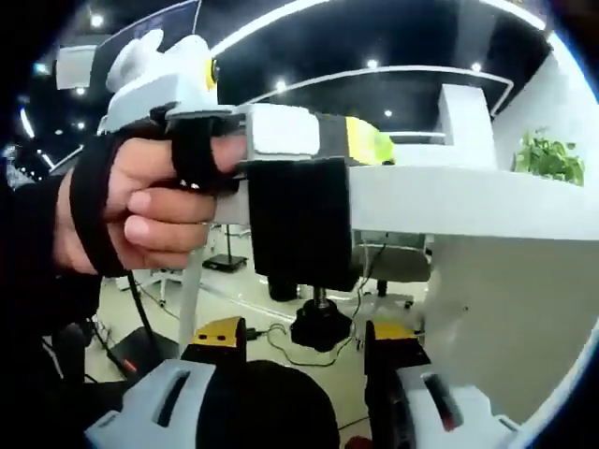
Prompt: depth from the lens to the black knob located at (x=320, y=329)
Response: 10.3 cm

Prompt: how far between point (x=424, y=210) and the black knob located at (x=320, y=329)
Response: 8.6 cm

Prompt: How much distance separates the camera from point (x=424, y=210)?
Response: 6.1 cm

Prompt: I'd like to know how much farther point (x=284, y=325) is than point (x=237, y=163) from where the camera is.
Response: 102.3 cm

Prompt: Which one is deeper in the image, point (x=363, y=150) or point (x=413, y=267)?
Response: point (x=413, y=267)

